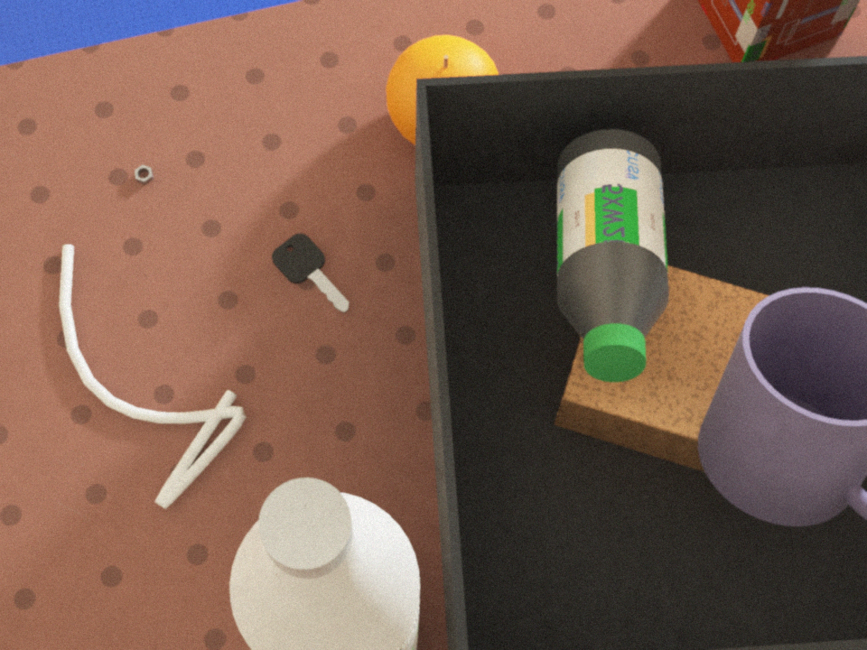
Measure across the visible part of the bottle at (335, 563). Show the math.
Real size ≈ 7.3 cm
Edge pixels: (233, 563), (416, 563)
Size in pixels = 416 - 233 = 183 px
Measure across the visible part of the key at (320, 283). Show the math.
Real size ≈ 5.6 cm
Edge pixels: (284, 243), (346, 311)
Size in pixels = sqrt((346 - 284)^2 + (311 - 243)^2) = 92 px
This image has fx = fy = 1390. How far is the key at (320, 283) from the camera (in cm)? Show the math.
Distance = focal length * real size / size in pixels = 1390 * 5.6 / 92 = 84.6 cm
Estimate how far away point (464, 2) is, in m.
0.87
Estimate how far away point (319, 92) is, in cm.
84.5
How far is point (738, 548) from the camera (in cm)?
74.9
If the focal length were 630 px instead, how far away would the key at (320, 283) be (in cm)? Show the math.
Distance = focal length * real size / size in pixels = 630 * 5.6 / 92 = 38.3 cm
